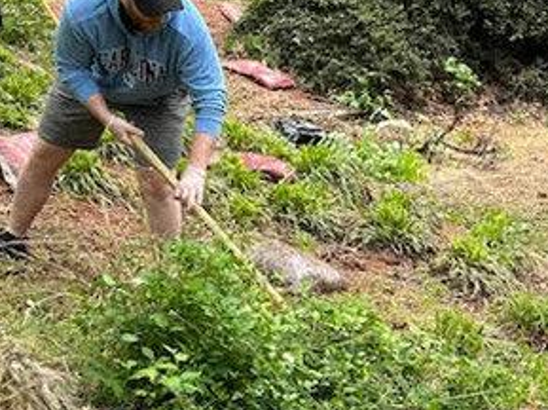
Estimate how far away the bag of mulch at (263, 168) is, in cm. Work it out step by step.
Edges: (241, 152), (292, 178)
True size ~ 34.7 cm
Size in the image = sqrt((292 - 241)**2 + (178 - 152)**2) = 57 px
Focal length ~ 1410 px
Depth = focal length * true size / size in the image = 1410 * 34.7 / 57 = 858.4 cm
